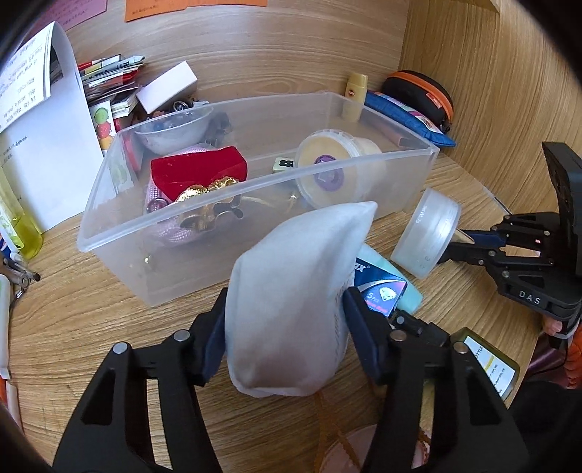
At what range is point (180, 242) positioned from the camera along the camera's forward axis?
0.324 feet

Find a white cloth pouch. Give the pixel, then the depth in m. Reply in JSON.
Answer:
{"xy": [295, 295], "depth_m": 0.085}

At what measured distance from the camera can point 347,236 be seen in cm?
9.5

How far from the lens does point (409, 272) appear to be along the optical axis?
146 millimetres

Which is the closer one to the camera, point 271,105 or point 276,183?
point 276,183

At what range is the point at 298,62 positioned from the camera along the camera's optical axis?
0.297 meters

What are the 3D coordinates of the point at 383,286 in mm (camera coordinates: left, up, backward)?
(-53, -30, -118)

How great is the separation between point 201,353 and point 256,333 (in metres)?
0.025

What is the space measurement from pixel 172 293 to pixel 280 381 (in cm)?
8.7

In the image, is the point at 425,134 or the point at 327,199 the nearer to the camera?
the point at 327,199

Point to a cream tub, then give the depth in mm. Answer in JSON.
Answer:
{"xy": [338, 167], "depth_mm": 115}

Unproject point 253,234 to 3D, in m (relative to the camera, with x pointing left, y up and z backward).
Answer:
(0.021, 0.000, -0.124)

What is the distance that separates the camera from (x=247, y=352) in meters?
0.083

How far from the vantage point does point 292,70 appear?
305 millimetres

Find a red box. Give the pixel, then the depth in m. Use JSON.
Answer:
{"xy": [198, 175], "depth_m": 0.142}

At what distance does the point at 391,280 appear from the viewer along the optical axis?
0.119 metres

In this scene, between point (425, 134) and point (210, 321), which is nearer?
point (210, 321)

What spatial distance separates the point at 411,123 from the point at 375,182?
0.786ft

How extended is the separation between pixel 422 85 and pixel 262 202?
401 mm

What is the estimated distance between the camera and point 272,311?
8.4 centimetres

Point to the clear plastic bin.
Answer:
(120,233)
